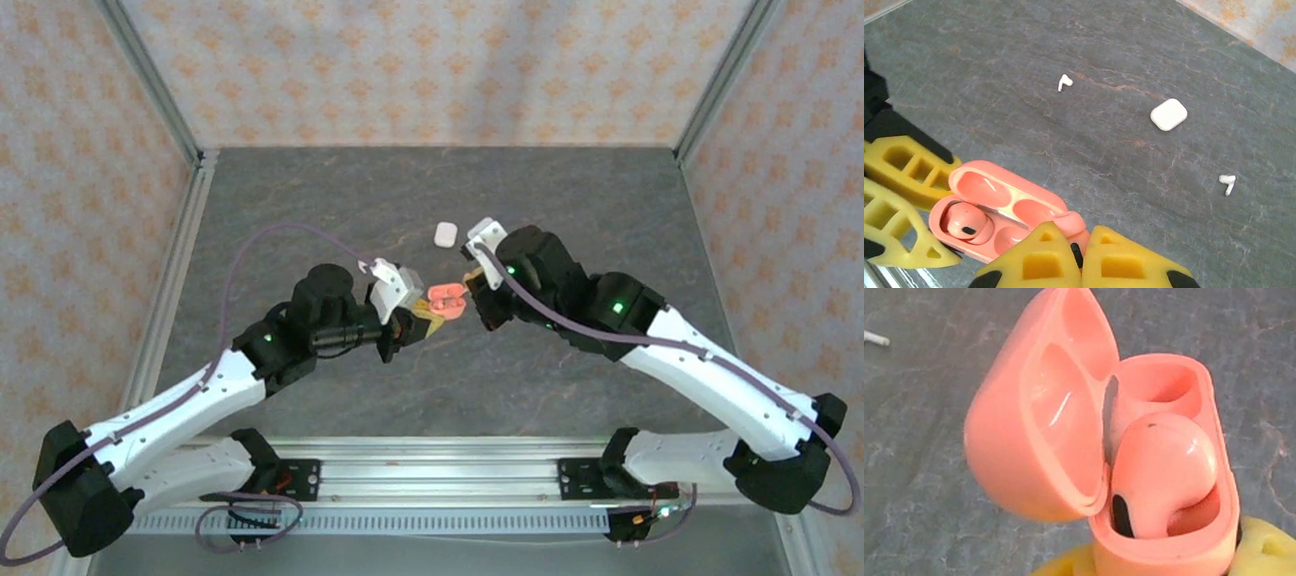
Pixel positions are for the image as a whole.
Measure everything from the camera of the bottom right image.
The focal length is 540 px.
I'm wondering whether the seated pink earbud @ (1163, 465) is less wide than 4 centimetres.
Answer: Yes.
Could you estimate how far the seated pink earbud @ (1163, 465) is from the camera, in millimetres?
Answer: Approx. 73 millimetres.
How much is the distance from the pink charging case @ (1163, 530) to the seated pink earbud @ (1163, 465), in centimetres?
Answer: Approx. 0.9 centimetres.
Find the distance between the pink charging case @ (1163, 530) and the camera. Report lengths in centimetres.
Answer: Approx. 7.4 centimetres.
